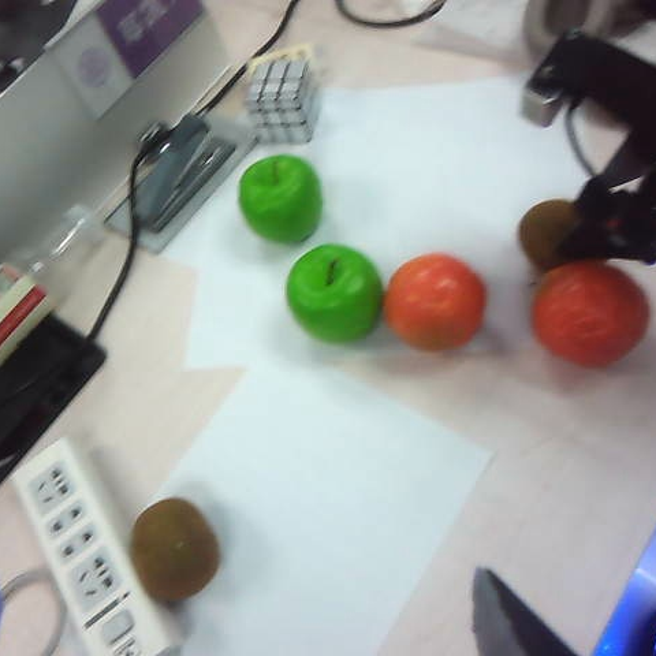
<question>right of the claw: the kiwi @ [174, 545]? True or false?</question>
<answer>false</answer>
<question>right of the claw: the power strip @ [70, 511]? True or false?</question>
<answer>false</answer>
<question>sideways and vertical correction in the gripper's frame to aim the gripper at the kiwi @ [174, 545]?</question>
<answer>7.4 cm to the left, then 26.2 cm down</answer>
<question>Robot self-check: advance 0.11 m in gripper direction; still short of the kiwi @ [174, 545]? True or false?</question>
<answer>true</answer>
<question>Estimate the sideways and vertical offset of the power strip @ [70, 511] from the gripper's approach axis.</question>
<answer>16.6 cm to the left, then 28.1 cm down</answer>
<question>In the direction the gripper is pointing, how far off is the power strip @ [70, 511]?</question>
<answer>29.1 cm</answer>
